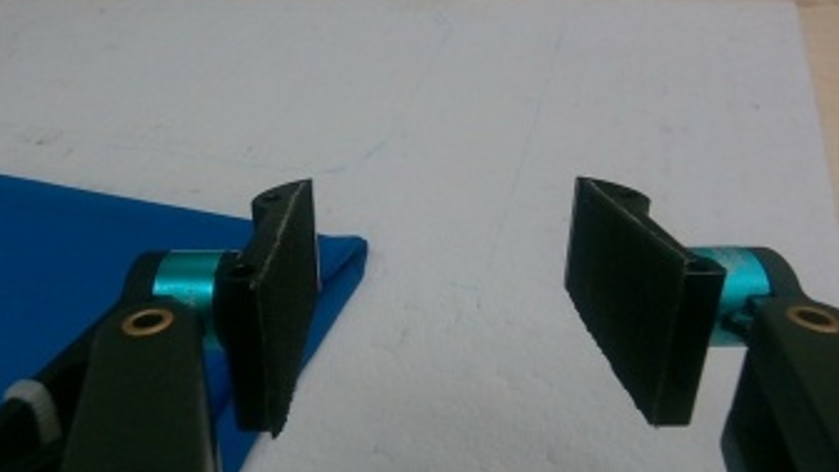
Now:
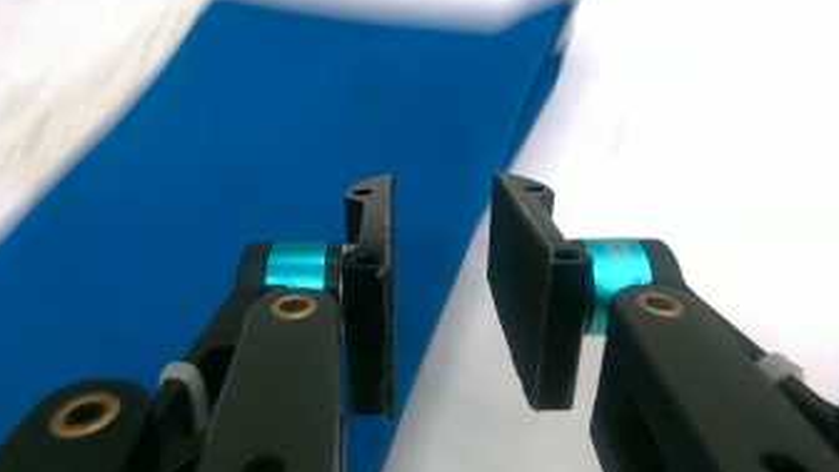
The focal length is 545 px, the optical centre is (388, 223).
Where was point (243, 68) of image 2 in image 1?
[87, 269]
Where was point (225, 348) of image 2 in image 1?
on the gripper
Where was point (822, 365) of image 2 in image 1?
out of view
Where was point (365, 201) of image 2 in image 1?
on the gripper
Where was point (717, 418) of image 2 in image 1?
on the gripper
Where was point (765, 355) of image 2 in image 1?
on the gripper
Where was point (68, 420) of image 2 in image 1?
on the gripper
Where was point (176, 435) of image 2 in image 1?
on the gripper
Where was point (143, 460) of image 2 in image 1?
on the gripper
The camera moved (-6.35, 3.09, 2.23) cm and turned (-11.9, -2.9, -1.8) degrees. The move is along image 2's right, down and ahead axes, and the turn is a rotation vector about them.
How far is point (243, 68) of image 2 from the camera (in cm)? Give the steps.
Match in image 1: (87, 269)
Lens distortion: small
With the camera's turn undone = (87, 269) rotated by (11.9, 2.9, 1.8) degrees = (121, 147)
Disparity in x = 121 - 243 = -122 px
Pixels from centre = 121 - 388 = -267 px
Depth = (focal length * move right - pixels from centre * move ahead) / disparity = (545 * (-6.35) - (-267) * 2.23) / (-122) = (-3460.75 - (-595.41)) / (-122) = -2865.34 / (-122) = 23.5 cm
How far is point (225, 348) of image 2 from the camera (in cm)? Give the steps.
Match in image 1: it moves with the camera, so can't triangulate
Estimated depth: about 7.3 cm
